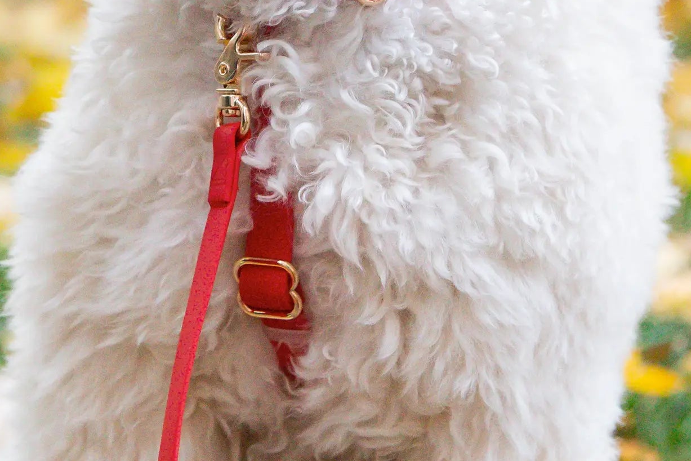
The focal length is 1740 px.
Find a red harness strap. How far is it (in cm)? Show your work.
Position in the image: (272, 271)
Edge pixels: (257, 112), (289, 377)
Apparent span = sqrt((289 - 257)**2 + (377 - 112)**2) = 267 px
Real span ~ 13.0 cm
Depth = focal length * real span / apparent span = 1740 * 13.0 / 267 = 84.7 cm
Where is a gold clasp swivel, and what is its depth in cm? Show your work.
Position in the image: (232, 72)
Edge pixels: (228, 18), (241, 134)
Apparent span = sqrt((241 - 228)**2 + (134 - 18)**2) = 117 px
Real span ~ 5.7 cm
Depth = focal length * real span / apparent span = 1740 * 5.7 / 117 = 84.8 cm
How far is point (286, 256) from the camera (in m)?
0.85
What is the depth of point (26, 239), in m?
0.92
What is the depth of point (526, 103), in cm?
84.7
